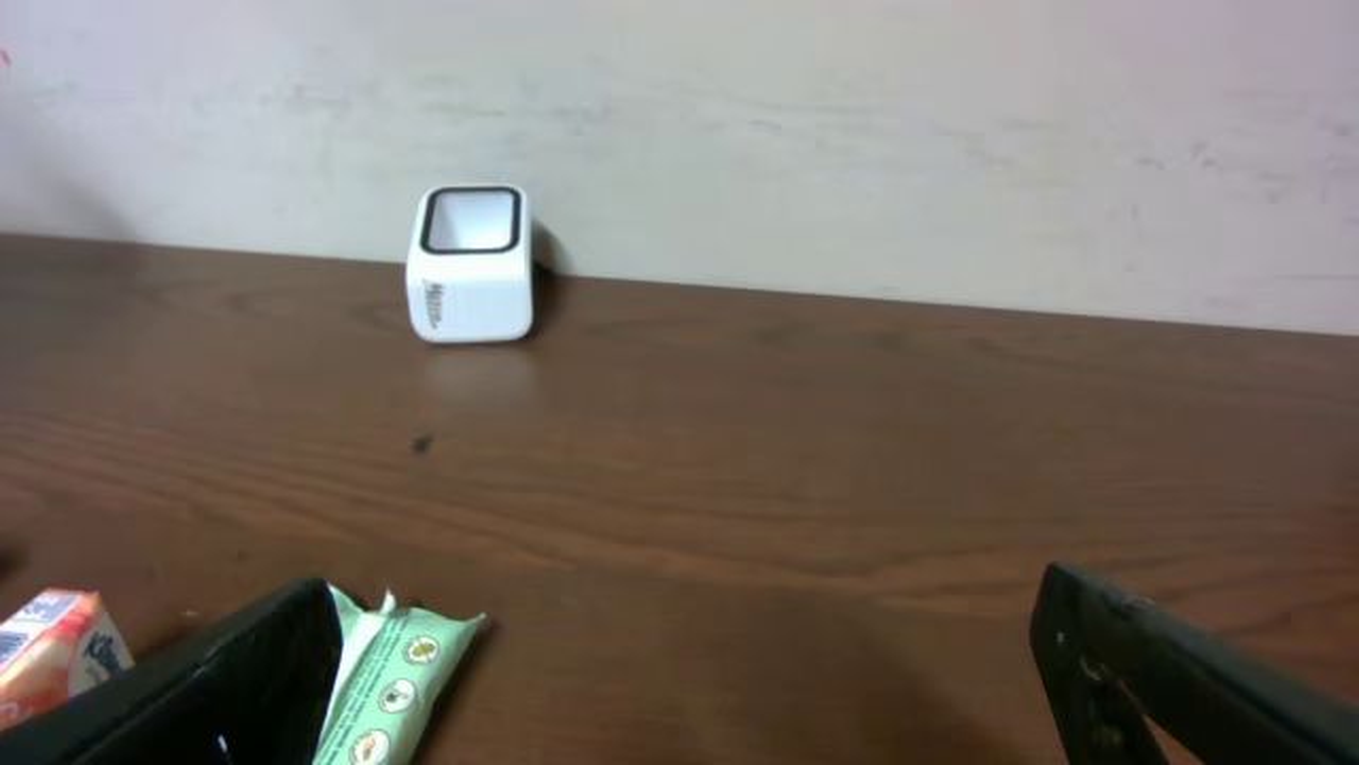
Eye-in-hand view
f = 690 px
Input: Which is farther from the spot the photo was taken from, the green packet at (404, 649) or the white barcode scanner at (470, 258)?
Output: white barcode scanner
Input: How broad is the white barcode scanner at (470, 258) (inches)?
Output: 3.5
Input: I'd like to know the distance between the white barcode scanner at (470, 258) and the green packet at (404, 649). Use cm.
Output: 30.4
